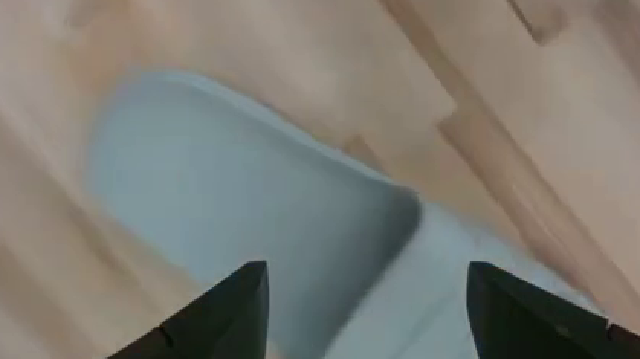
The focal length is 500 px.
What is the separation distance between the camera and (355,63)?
232mm

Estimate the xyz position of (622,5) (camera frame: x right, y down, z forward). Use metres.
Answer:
(0.132, -0.076, 0.213)

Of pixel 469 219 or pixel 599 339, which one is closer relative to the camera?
pixel 599 339

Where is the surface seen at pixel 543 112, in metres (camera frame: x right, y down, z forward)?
(0.102, -0.031, 0.225)

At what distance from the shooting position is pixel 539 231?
0.23 meters

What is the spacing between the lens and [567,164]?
0.745 ft

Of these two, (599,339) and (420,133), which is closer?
(599,339)

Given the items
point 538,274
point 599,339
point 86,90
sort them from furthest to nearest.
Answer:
1. point 86,90
2. point 538,274
3. point 599,339

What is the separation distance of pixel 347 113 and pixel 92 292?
0.17 metres

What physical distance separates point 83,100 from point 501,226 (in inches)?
8.56

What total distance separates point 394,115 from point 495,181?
57 mm

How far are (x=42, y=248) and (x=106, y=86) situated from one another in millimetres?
97

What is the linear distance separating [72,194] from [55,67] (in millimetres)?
65

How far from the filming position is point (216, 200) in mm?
245

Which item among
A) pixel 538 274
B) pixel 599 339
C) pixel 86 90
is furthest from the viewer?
pixel 86 90

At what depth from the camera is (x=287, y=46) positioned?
235 millimetres

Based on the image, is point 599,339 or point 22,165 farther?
point 22,165

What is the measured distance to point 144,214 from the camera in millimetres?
253

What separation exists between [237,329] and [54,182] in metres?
0.22

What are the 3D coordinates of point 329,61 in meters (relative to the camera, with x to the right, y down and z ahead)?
(0.005, -0.055, 0.233)

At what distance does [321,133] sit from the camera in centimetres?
23.7

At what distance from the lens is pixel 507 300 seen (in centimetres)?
8.4

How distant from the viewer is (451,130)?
0.23 m
